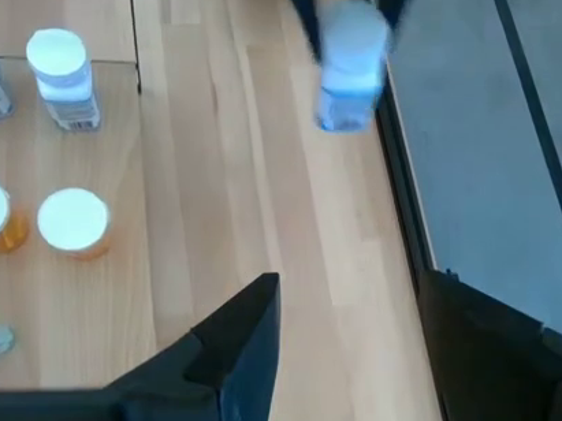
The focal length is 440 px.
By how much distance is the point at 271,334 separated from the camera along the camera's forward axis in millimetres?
89

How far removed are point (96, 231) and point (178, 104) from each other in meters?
0.207

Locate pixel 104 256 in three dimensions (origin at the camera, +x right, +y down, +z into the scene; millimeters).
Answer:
(-147, 39, 380)

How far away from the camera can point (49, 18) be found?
1.554 feet

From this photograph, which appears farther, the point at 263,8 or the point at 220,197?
the point at 263,8

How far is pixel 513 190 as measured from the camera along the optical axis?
1589mm

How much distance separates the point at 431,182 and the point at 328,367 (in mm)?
1191

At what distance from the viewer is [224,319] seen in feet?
0.258

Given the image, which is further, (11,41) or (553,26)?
(553,26)

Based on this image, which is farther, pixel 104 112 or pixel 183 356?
pixel 104 112

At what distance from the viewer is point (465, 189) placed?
5.045 feet

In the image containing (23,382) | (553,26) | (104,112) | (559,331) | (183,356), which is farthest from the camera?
(553,26)

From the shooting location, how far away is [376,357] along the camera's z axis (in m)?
0.459

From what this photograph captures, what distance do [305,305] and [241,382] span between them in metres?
0.397

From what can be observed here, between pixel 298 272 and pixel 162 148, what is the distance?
7.52 inches

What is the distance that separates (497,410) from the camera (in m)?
0.069

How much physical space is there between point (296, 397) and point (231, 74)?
0.352 metres

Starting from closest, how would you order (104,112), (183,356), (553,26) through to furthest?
(183,356)
(104,112)
(553,26)

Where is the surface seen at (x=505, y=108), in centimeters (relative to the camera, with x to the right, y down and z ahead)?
(87.5, -39.7, 167.9)

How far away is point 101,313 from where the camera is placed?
0.368m

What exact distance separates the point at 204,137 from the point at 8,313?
24.1 centimetres

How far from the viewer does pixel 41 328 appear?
35.5cm

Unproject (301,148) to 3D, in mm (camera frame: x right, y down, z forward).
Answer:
(24, -70, 504)
